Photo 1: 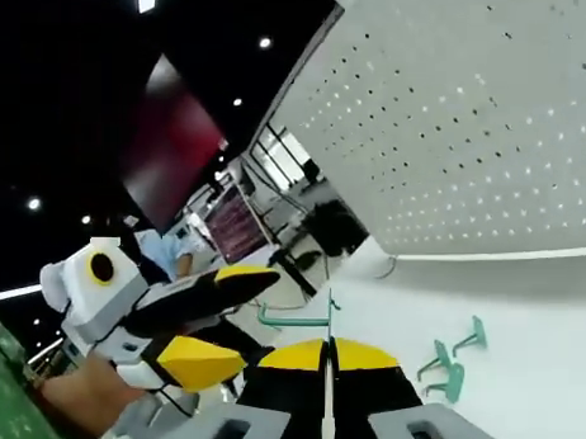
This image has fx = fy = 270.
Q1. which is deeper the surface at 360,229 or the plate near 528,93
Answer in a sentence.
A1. The surface at 360,229 is the more distant one.

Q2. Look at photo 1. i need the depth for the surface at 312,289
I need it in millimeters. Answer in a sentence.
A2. The surface at 312,289 sits about 976 mm away.

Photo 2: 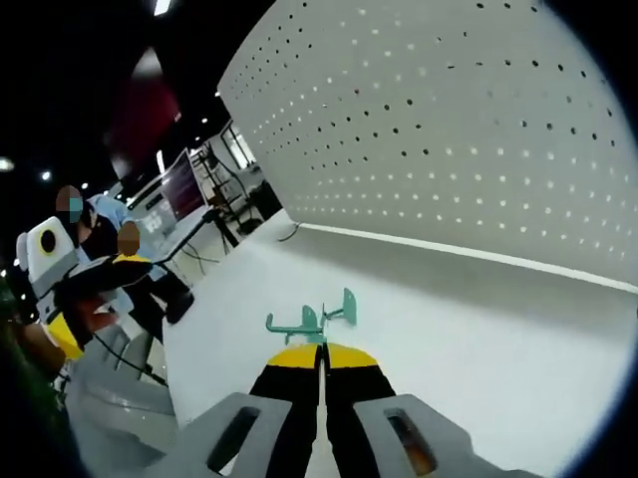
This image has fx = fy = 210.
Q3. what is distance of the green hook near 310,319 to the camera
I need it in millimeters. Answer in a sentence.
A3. The green hook near 310,319 sits about 232 mm away.

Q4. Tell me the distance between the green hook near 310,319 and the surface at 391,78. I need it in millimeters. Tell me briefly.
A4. About 266 mm, straight-line.

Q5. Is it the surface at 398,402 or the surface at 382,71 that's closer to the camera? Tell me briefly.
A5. The surface at 398,402.

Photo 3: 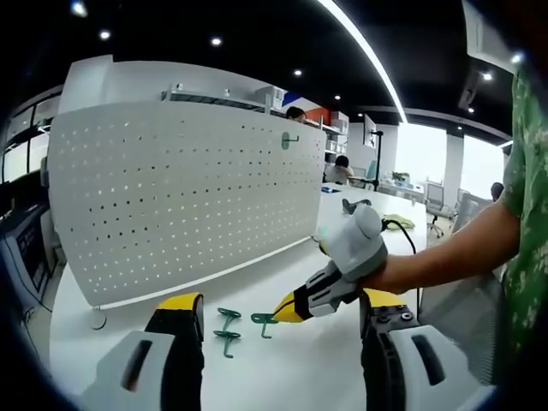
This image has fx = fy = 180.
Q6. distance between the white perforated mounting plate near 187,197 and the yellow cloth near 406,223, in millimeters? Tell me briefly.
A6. Roughly 978 mm.

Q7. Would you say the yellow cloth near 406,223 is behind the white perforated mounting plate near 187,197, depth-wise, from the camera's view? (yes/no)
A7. Yes.

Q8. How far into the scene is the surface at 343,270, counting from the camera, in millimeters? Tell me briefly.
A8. Looks like 184 mm.

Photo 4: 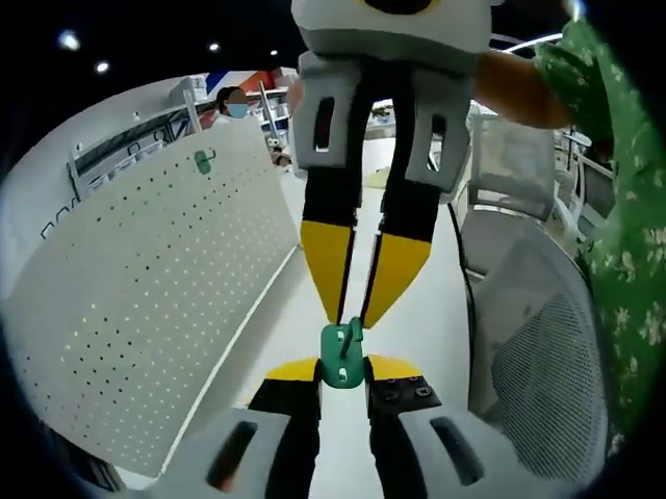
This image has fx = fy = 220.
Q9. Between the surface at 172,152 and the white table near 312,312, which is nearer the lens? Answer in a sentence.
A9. The surface at 172,152 is closest.

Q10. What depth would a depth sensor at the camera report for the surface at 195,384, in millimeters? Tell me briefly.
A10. 280 mm, roughly.

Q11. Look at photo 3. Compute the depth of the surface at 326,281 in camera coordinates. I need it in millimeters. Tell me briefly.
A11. Around 238 mm.

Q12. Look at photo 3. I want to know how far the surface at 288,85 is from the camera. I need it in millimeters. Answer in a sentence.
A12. I'd say 3306 mm.

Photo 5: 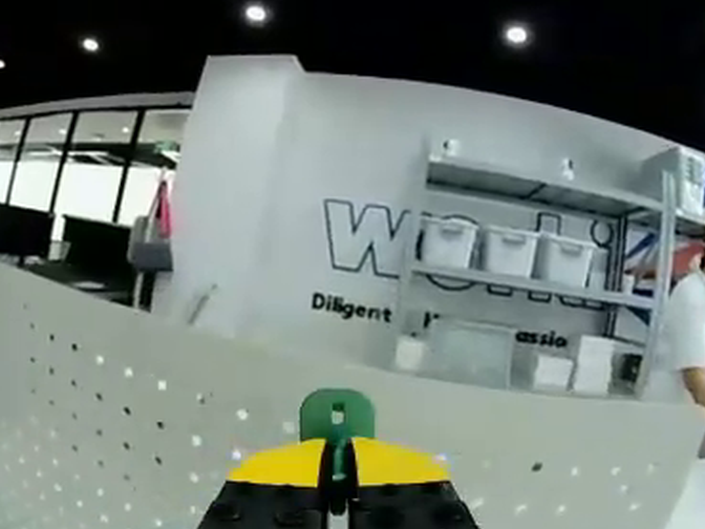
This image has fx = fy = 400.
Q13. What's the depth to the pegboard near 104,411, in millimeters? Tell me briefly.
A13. Estimated at 212 mm.

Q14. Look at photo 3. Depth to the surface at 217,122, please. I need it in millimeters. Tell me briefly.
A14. Close to 302 mm.

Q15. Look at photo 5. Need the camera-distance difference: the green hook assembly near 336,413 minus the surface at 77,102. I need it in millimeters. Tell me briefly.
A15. About -3409 mm.

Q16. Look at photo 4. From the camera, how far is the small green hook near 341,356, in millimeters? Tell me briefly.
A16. About 111 mm.

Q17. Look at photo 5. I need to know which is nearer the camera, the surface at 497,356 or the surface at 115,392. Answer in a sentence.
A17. That's the surface at 115,392.

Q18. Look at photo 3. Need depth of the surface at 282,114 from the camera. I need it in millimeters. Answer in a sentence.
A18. It's about 2825 mm away.

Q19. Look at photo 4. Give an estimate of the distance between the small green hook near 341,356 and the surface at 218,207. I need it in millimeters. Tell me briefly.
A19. Somewhere around 355 mm.

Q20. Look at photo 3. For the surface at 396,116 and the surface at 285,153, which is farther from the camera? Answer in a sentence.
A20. The surface at 396,116 lies farther out.

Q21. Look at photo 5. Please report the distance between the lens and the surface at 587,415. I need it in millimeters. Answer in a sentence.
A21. Its depth is about 172 mm.

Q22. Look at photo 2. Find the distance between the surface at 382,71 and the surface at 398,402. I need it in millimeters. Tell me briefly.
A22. About 231 mm.

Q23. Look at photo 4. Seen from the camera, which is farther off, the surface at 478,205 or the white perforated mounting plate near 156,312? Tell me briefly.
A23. The surface at 478,205, I'd say.

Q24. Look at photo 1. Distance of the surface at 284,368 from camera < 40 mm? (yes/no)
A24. No.

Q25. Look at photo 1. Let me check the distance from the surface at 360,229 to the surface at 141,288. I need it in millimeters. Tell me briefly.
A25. Straight line: 2506 mm.

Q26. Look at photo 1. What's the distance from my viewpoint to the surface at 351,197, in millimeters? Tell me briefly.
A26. Around 483 mm.

